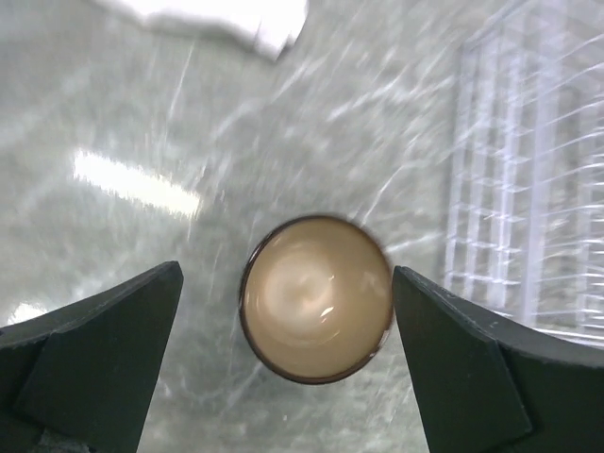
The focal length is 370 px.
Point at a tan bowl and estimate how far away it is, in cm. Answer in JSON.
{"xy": [315, 292], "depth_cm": 30.3}
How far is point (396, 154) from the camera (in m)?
0.341
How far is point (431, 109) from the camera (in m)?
0.357
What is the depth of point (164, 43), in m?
0.276
